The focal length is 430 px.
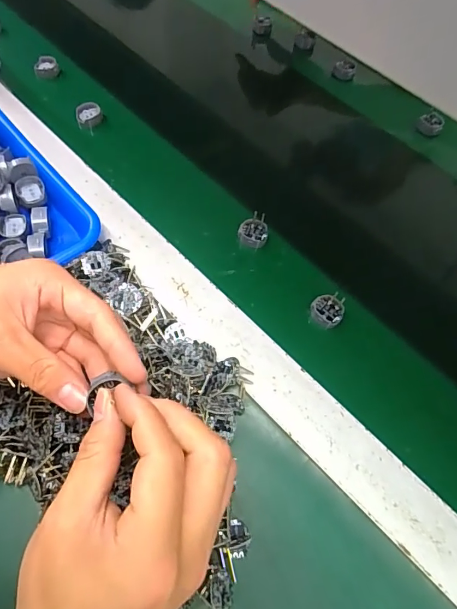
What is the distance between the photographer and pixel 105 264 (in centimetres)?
37.0

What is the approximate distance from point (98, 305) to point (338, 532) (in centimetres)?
23.7

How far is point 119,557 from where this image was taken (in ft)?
0.54

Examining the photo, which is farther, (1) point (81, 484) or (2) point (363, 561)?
(2) point (363, 561)

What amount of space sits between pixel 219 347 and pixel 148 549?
216 mm

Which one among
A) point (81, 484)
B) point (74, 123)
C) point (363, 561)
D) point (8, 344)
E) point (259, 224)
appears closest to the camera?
point (81, 484)

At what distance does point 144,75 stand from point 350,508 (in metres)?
0.82

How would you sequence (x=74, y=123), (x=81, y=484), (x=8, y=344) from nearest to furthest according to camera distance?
(x=81, y=484)
(x=8, y=344)
(x=74, y=123)

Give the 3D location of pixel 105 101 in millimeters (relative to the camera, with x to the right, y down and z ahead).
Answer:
(-147, -242, 499)

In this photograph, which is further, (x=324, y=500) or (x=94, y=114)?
(x=94, y=114)

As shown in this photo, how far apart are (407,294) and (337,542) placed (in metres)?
0.54

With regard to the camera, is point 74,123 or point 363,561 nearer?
point 363,561

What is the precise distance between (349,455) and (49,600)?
236mm

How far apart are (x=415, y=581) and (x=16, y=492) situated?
286mm

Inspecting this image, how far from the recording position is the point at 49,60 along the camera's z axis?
51.7cm

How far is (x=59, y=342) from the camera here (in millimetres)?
258

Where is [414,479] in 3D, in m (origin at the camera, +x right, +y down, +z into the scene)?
(0.140, 0.132, 0.338)

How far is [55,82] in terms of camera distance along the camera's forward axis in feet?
1.71

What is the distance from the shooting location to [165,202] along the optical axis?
1.477ft

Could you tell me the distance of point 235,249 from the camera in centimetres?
42.8

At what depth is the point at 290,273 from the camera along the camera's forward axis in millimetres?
425

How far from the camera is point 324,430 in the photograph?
34.8 centimetres

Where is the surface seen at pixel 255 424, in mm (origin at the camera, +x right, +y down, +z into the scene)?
(21, 95, 346)
